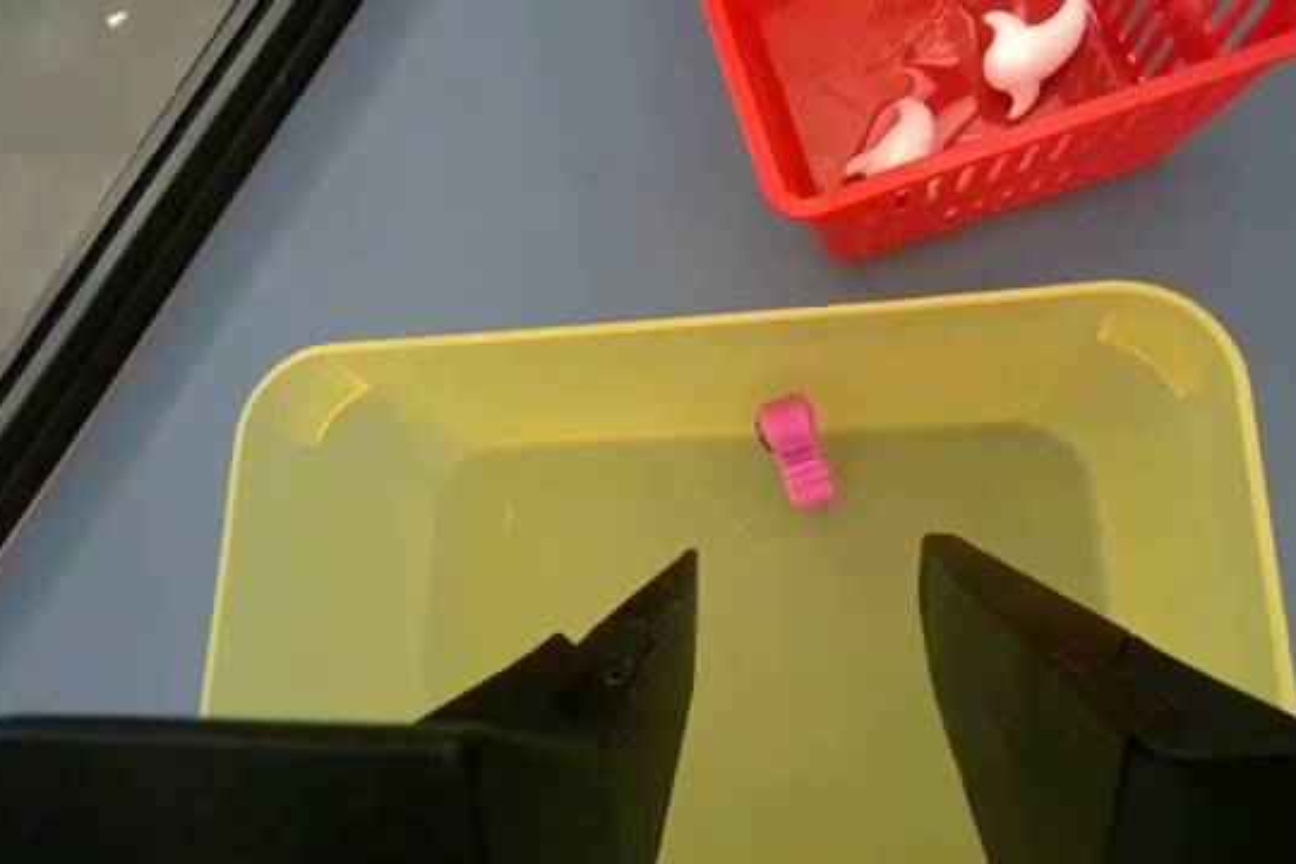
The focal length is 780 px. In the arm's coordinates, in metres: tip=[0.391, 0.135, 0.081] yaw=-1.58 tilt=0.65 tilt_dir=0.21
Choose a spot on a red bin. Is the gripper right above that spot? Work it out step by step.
Red bin: pixel (1062, 145)
Spot straight below the gripper: (820, 615)
Error right in the image ≈ 0.055 m
Error up in the image ≈ 0.091 m
Image right, in the arm's axes = (cos(yaw), sin(yaw)) = (cos(-1.58), sin(-1.58)) = (-0.009, -1.000)
Image up, in the arm's axes = (-sin(yaw), cos(yaw)) = (1.000, -0.009)
Move = error right × image right + error up × image up = 0.055 × (-0.009, -1.000) + 0.091 × (1.000, -0.009) = (0.091, -0.056) m
New position = tip + move = (0.391, 0.135) + (0.091, -0.056) = (0.482, 0.079) m
Length of the move = √(0.091² + (-0.056)²) = 0.107 m
Lined up (within 0.02 m)? 0.107 ≥ 0.02, so no
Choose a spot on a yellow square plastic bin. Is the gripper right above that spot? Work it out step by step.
Yellow square plastic bin: pixel (481, 476)
Spot straight below the gripper: (820, 615)
Error right in the image ≈ -0.092 m
Error up in the image ≈ 0.039 m
Image right, in the arm's axes = (cos(yaw), sin(yaw)) = (cos(-1.58), sin(-1.58)) = (-0.009, -1.000)
Image up, in the arm's axes = (-sin(yaw), cos(yaw)) = (1.000, -0.009)
Move = error right × image right + error up × image up = -0.092 × (-0.009, -1.000) + 0.039 × (1.000, -0.009) = (0.040, 0.092) m
New position = tip + move = (0.391, 0.135) + (0.040, 0.092) = (0.431, 0.227) m
Length of the move = √(0.040² + 0.092²) = 0.100 m
Lined up (within 0.02 m)? 0.100 ≥ 0.02, so no
